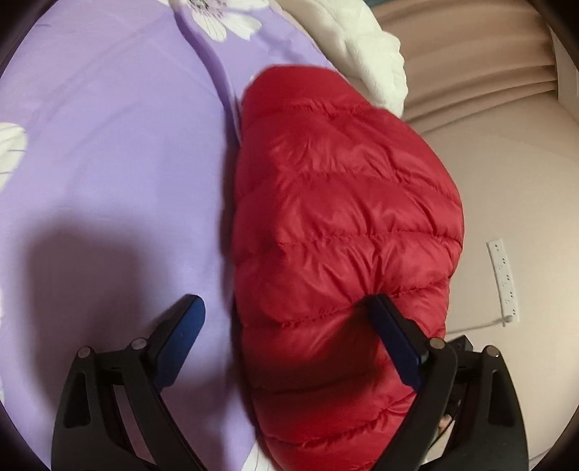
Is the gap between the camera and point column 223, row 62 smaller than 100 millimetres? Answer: No.
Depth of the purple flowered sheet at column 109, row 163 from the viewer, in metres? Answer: It's roughly 0.095 metres from the lens.
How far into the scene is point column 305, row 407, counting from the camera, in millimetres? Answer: It's roughly 93 millimetres from the lens.
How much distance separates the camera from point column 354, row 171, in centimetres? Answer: About 11.9 centimetres from the camera.
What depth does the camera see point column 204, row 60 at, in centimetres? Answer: Looks like 17.2 centimetres.
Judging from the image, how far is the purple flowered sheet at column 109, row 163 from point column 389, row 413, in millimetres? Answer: They're about 216 millimetres apart.
